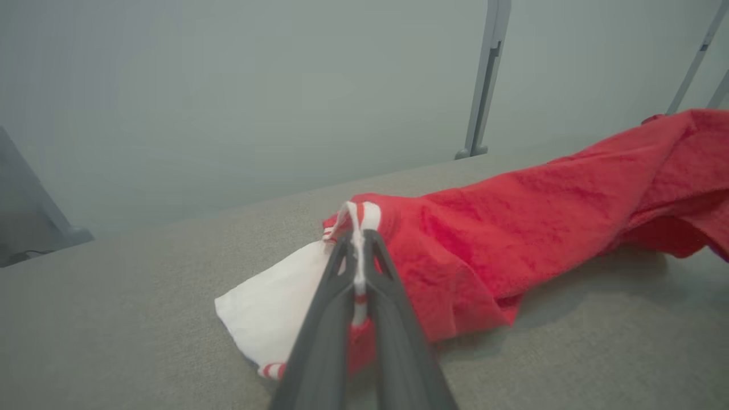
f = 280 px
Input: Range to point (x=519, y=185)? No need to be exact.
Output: ~0.20 metres
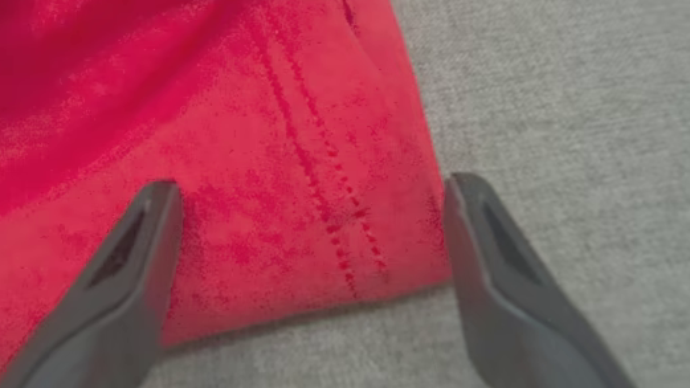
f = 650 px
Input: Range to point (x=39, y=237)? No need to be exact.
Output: ~0.12 metres
